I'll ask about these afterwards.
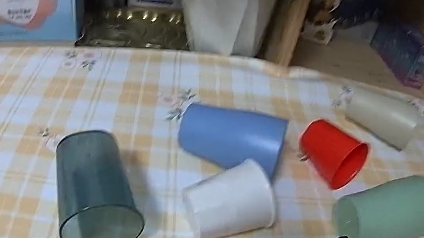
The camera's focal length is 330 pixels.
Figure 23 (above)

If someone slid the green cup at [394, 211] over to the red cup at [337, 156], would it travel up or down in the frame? up
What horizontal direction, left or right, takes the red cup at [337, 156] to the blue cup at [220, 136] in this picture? left
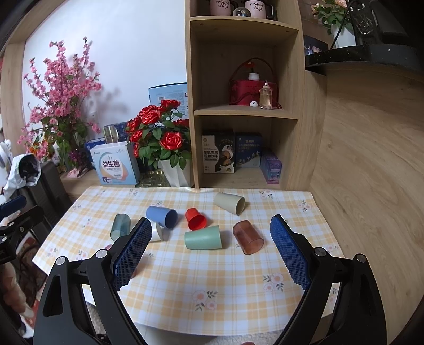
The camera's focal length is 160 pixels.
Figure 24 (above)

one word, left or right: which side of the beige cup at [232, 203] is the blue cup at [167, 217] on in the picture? left
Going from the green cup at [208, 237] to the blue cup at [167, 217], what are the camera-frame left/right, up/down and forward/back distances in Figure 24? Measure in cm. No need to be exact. 14cm left / 3cm up / 9cm forward
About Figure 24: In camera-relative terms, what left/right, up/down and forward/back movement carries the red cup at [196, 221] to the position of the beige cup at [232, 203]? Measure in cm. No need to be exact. 13cm right / 6cm up / 4cm forward
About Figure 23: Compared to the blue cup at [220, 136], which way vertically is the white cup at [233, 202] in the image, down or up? down
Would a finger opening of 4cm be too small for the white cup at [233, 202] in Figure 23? yes
